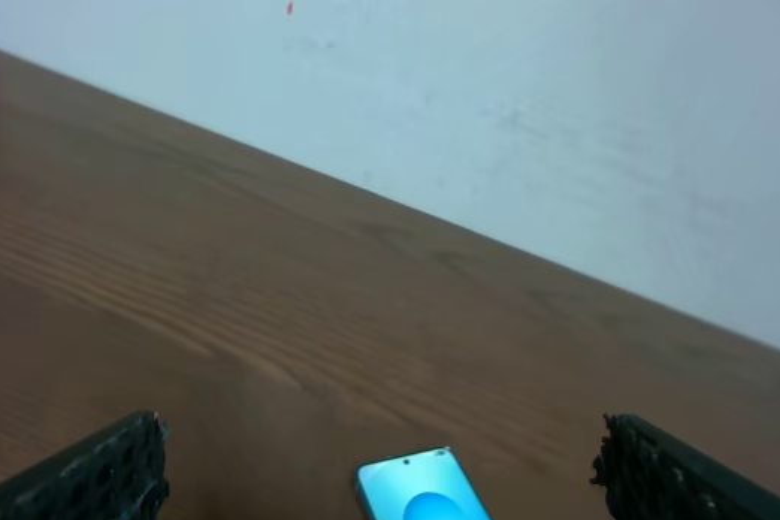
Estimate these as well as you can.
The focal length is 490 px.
Operator: right of the claw: the phone at 420,501? Reply YES or NO.
Robot: YES
Operator: In the picture from the camera on the wrist, what's the up/down difference between the phone at 420,501 and the gripper's direction line?
Robot: 6.3 inches down
Operator: What forward advance puts the fingertips level with the phone at 420,501?
Robot: ~4.4 inches
